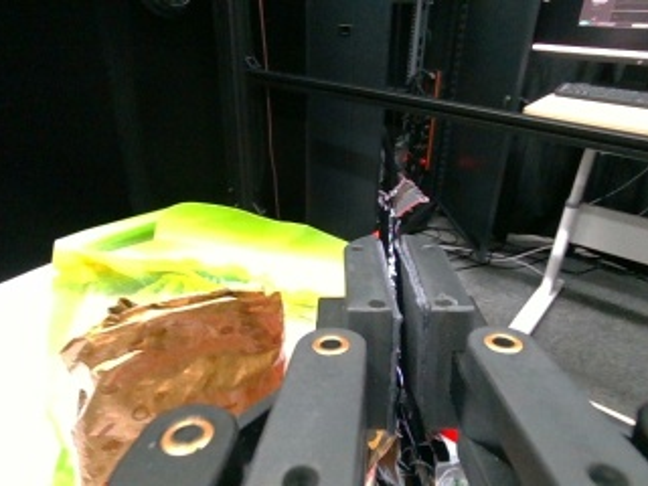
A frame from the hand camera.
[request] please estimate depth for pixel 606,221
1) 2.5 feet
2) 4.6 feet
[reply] 2
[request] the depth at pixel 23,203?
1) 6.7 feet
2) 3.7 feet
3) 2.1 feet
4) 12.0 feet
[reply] 2
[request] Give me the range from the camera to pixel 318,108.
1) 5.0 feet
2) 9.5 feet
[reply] 1
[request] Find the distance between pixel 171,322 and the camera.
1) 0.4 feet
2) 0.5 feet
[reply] 2
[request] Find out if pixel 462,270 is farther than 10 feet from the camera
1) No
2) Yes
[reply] 1
